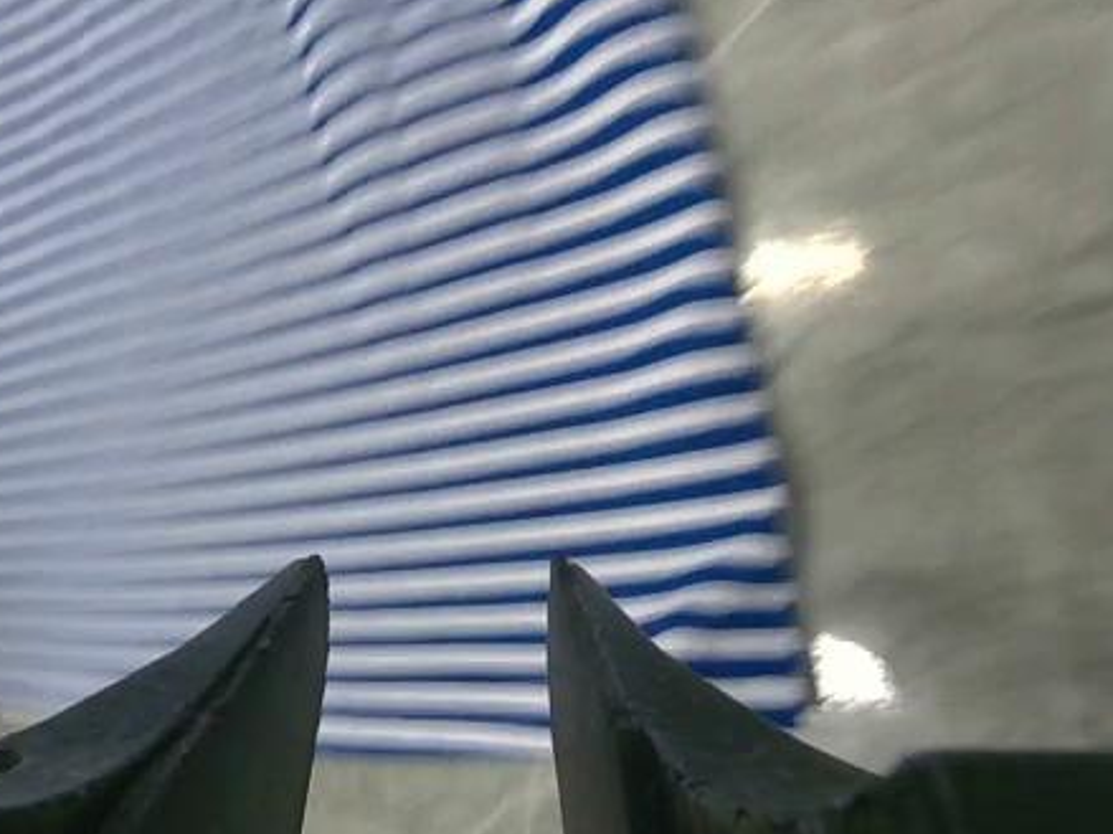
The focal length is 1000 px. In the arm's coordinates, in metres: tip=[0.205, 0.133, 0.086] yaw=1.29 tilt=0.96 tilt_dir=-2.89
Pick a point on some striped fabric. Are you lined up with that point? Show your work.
Striped fabric: pixel (272, 209)
Going straight down, the gripper lands at: (666, 523)
Gap right in the image ≈ -0.115 m
Gap up in the image ≈ 0.076 m
Image right, in the arm's axes = (cos(yaw), sin(yaw)) = (cos(1.29), sin(1.29)) = (0.277, 0.961)
Image up, in the arm's axes = (-sin(yaw), cos(yaw)) = (-0.961, 0.277)
Move = gap right × image right + gap up × image up = -0.115 × (0.277, 0.961) + 0.076 × (-0.961, 0.277) = (-0.105, -0.089) m
New position = tip + move = (0.205, 0.133) + (-0.105, -0.089) = (0.100, 0.044) m
Length of the move = √((-0.105)² + (-0.089)²) = 0.138 m
Lined up (within 0.02 m)? 0.138 ≥ 0.02, so no
